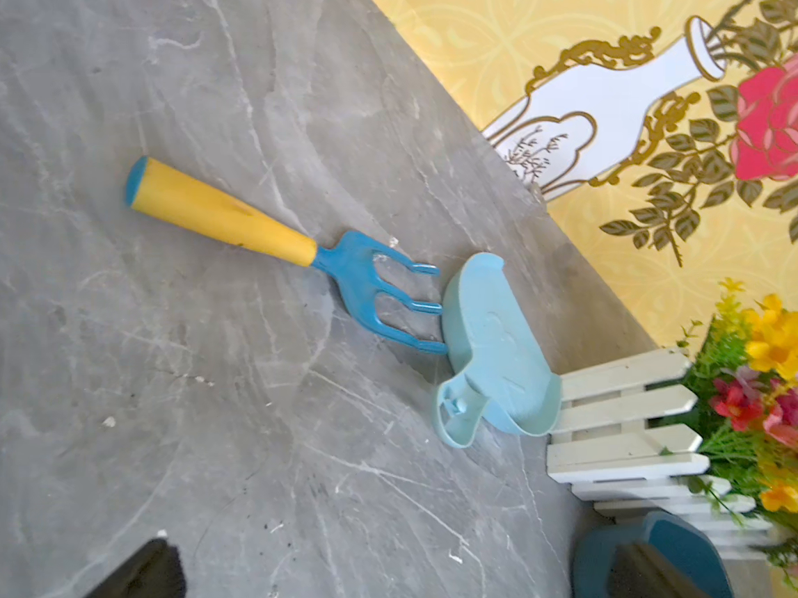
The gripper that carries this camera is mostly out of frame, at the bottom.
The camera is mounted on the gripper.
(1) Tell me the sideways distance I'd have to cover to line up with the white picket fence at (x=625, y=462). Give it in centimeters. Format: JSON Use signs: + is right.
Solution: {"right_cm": 17.5}
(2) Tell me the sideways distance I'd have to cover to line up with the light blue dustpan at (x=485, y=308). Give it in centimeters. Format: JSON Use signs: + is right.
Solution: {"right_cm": 8.4}
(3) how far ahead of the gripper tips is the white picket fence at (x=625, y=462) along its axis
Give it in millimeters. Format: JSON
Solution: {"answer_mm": 198}
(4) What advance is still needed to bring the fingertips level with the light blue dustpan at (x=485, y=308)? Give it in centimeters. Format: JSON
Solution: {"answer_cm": 30.1}
